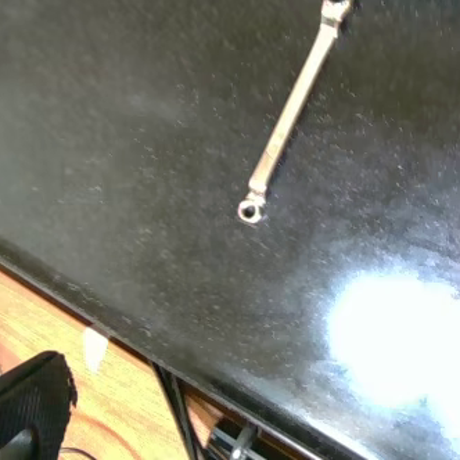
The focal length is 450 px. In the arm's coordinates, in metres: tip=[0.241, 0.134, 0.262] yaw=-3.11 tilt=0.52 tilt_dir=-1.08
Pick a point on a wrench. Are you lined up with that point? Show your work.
Wrench: at (293, 100)
Spot straight below the gripper: (381, 259)
Gap right in the picture ≈ -0.070 m
Gap up in the picture ≈ 0.124 m
Picture right, in the arm's axes = (cos(yaw), sin(yaw)) = (cos(-3.11), sin(-3.11)) = (-1.000, -0.032)
Picture up, in the arm's axes = (-sin(yaw), cos(yaw)) = (0.032, -1.000)
Move = gap right · picture right + gap up · picture up = -0.070 · (-1.000, -0.032) + 0.124 · (0.032, -1.000) = (0.074, -0.122) m
Target = tip + move = (0.241, 0.134) + (0.074, -0.122) = (0.315, 0.012) m
Distance to move = √(0.074² + (-0.122)²) = 0.143 m
Lined up (within 0.02 m)? 0.143 ≥ 0.02, so no
